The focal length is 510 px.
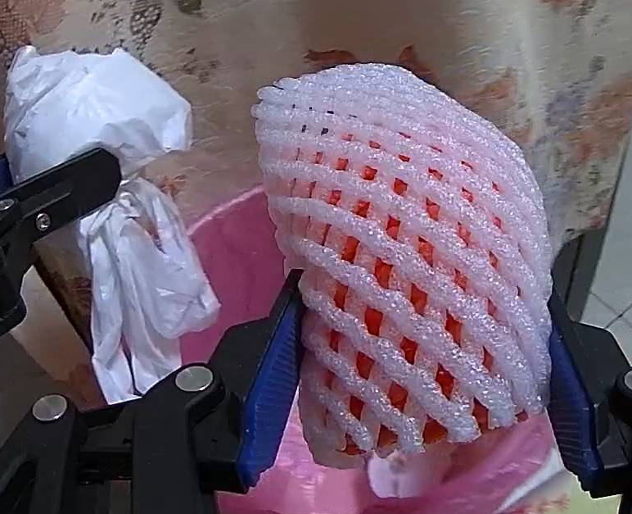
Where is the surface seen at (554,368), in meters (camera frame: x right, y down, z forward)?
(0.045, 0.024, 0.090)

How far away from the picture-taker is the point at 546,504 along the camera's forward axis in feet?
0.765

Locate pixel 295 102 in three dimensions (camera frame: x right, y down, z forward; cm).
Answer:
(-0.7, -4.5, 14.5)

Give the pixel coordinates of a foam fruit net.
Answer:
(406, 266)

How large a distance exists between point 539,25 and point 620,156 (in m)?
0.272

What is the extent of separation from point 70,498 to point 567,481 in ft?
0.854

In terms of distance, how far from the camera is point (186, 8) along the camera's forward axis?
26.4 centimetres

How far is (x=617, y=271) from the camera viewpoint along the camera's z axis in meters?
1.003

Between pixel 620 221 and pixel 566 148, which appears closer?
pixel 566 148

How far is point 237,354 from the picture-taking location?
3.65 inches

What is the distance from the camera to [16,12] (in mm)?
193

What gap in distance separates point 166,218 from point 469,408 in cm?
11.9

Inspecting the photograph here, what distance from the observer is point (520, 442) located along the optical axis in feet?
0.610

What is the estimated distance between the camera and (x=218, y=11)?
0.895ft

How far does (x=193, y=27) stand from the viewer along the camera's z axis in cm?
27.3

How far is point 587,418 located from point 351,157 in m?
0.081

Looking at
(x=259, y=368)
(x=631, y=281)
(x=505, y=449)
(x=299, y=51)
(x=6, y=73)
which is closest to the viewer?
(x=259, y=368)

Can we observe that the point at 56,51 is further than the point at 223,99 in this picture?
No
